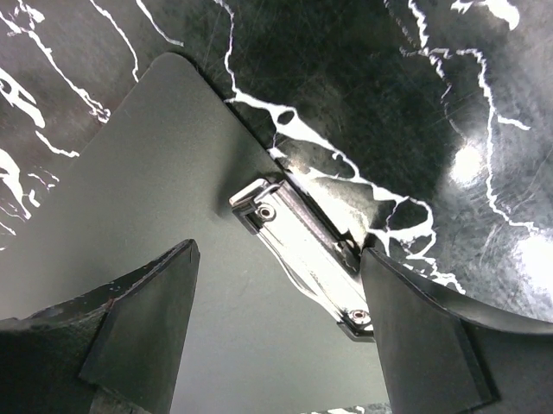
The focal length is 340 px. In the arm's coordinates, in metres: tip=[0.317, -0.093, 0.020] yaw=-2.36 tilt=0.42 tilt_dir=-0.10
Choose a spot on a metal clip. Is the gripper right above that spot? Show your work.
Metal clip: at (317, 258)
Going straight down, the gripper lands at: (280, 245)
Error right in the image ≈ 0.018 m
Error up in the image ≈ -0.005 m
Image right, in the arm's axes = (cos(yaw), sin(yaw)) = (cos(-2.36), sin(-2.36)) = (-0.710, -0.704)
Image up, in the arm's axes = (-sin(yaw), cos(yaw)) = (0.704, -0.710)
Move = error right * image right + error up * image up = 0.018 * (-0.710, -0.704) + (-0.005) * (0.704, -0.710) = (-0.016, -0.009) m
New position = tip + move = (0.317, -0.093) + (-0.016, -0.009) = (0.301, -0.102) m
Length of the move = sqrt((-0.016)^2 + (-0.009)^2) = 0.018 m
Lined up (within 0.02 m)? 0.018 < 0.02, so yes
